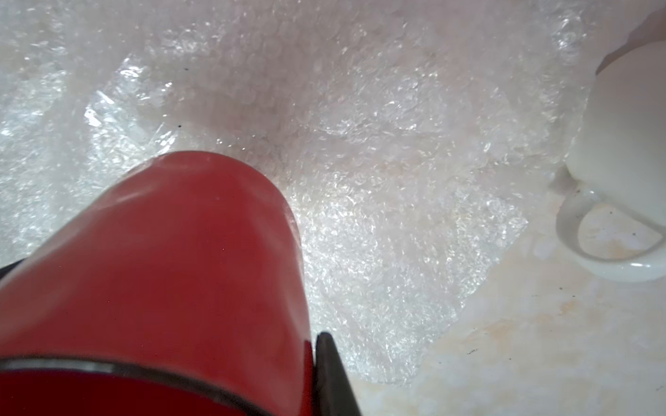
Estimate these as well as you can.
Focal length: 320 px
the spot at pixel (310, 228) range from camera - 210 millimeters
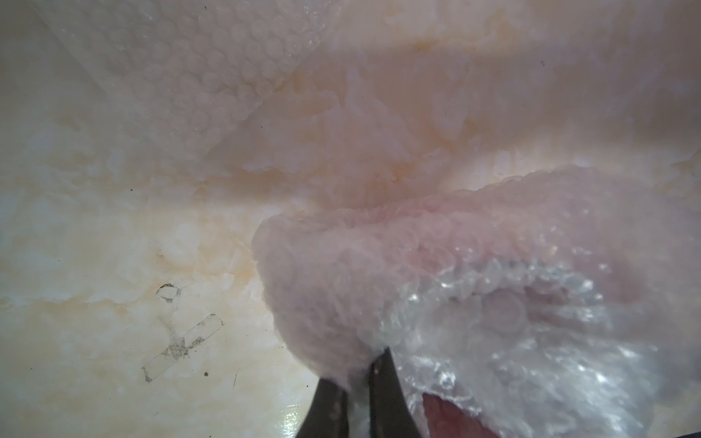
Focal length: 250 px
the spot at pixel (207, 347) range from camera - 174 millimeters
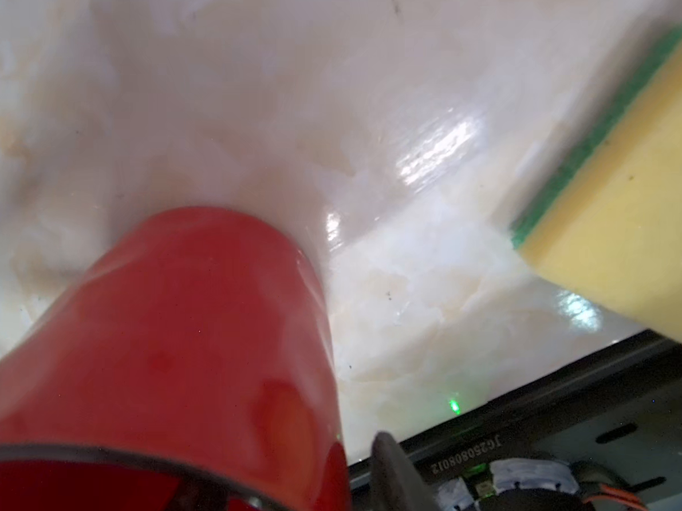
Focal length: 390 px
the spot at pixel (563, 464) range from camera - 180 millimeters
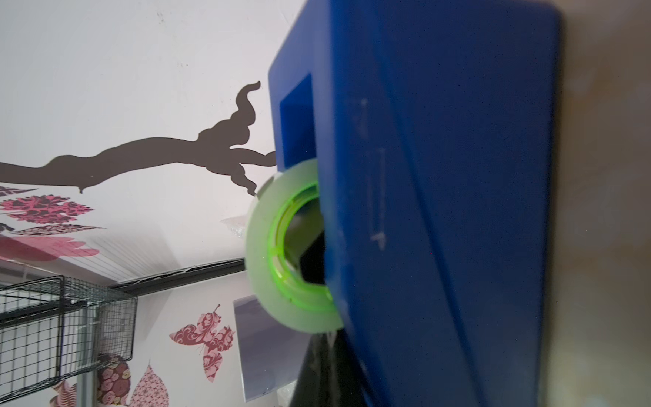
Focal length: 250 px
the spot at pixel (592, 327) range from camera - 69 millimeters
